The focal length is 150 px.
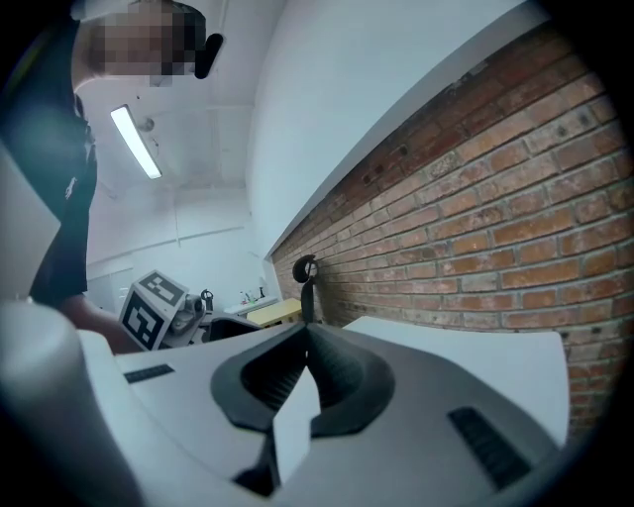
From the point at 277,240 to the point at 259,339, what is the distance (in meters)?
1.35

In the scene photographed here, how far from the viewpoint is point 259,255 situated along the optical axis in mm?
2342

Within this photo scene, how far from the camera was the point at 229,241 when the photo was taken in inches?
86.07

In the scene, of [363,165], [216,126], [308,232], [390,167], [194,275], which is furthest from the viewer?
[194,275]

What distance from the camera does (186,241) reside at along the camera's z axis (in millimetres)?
1885

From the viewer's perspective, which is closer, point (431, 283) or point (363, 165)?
point (431, 283)

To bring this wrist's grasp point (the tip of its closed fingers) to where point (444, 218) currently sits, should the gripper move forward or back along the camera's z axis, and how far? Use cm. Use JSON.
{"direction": "forward", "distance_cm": 23.7}

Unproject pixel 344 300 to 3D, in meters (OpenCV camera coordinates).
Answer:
(0.170, 0.286, 0.860)

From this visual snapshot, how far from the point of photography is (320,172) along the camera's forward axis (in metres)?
0.59

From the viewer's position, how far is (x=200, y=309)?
0.18m

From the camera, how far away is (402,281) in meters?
0.51

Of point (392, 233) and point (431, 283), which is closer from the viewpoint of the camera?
point (431, 283)

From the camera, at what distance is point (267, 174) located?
122.1cm

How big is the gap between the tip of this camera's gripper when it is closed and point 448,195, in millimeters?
476

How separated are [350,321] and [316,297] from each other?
0.40 meters

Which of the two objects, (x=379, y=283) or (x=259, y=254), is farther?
(x=259, y=254)

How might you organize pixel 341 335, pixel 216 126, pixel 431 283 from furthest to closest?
pixel 216 126 > pixel 431 283 > pixel 341 335

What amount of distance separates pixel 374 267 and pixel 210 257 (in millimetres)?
2305

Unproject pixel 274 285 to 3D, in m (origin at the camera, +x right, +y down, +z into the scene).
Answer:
(-0.651, 0.534, 2.328)

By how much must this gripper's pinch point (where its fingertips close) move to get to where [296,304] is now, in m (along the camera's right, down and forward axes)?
(-0.179, 0.461, 1.321)

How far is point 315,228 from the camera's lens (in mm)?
990

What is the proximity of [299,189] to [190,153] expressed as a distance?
203.1 cm

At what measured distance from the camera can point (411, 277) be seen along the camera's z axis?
473 millimetres

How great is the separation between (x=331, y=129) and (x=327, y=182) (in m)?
0.21

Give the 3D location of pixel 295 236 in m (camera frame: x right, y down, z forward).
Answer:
(-0.175, -0.144, 1.309)

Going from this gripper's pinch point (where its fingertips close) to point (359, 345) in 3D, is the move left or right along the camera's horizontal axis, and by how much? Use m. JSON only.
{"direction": "right", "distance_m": 0.031}

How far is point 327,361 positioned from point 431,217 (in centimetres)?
48.2
